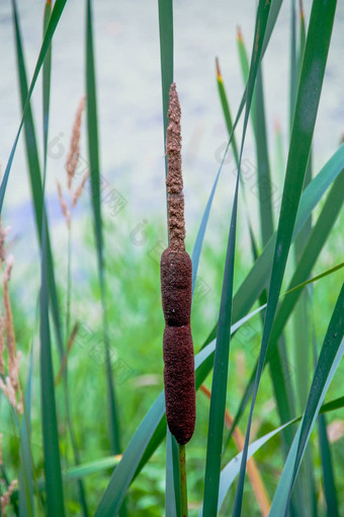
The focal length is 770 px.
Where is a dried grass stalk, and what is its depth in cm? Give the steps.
Pixel: (74, 145)
Edges: (69, 190), (83, 96)
Size in pixels = √((83 - 69)² + (190 - 96)²) = 95 px
True size ≈ 10.2 cm
Depth = focal length · true size / size in pixels = 770 · 10.2 / 95 = 82.7 cm
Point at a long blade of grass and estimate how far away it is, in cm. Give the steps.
Pixel: (259, 144)
Edges: (239, 28), (265, 243)
Size in pixels = √((265 - 239)² + (243 - 28)²) = 217 px
True size ≈ 23.5 cm
Depth = focal length · true size / size in pixels = 770 · 23.5 / 217 = 83.4 cm
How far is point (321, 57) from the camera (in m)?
0.60
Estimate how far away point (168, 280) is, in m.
0.58
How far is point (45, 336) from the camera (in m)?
0.70
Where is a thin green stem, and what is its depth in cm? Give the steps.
Pixel: (69, 282)
Edges: (66, 349), (71, 218)
Size in pixels = √((71 - 66)² + (349 - 218)²) = 131 px
True size ≈ 14.0 cm
Depth = focal length · true size / size in pixels = 770 · 14.0 / 131 = 82.3 cm
